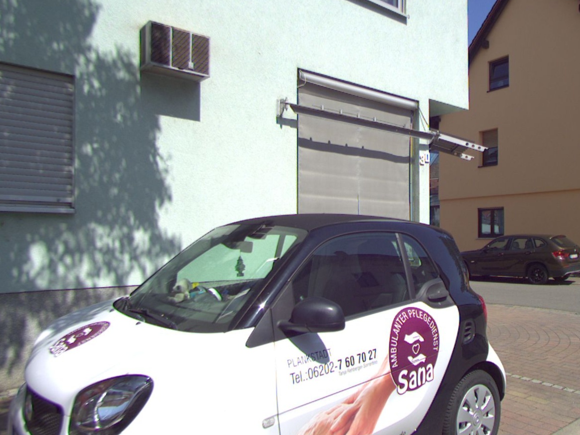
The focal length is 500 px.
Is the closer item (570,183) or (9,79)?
(9,79)

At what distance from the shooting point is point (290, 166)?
652 centimetres

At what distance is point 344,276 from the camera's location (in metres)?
3.57

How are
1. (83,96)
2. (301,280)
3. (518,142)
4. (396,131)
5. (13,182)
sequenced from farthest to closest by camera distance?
(518,142) → (396,131) → (83,96) → (13,182) → (301,280)

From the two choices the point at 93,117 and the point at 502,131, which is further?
the point at 502,131

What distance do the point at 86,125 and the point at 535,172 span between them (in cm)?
1716

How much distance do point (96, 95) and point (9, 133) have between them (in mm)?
872

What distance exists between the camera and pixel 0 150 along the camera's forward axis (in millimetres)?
4774

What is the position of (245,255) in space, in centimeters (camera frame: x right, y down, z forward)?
(-25, 21, 293)

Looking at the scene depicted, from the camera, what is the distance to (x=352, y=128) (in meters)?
7.34

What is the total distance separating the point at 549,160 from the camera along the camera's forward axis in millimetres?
17577

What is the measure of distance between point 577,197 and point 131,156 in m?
16.4

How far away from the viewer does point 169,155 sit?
18.4 ft

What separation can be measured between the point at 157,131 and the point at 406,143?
4.16m

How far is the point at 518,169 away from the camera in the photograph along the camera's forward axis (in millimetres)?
18675

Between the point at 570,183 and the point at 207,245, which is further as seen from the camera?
the point at 570,183

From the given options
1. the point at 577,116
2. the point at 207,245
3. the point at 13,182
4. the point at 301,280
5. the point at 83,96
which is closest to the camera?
the point at 207,245

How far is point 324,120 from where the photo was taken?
7.02 metres

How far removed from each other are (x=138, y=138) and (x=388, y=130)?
3950mm

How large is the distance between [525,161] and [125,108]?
16984mm

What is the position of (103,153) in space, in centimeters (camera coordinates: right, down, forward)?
(-187, -62, 525)

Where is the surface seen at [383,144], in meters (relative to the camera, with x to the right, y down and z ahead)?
(1.48, -1.10, 7.68)

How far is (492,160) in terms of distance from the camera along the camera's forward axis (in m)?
23.6
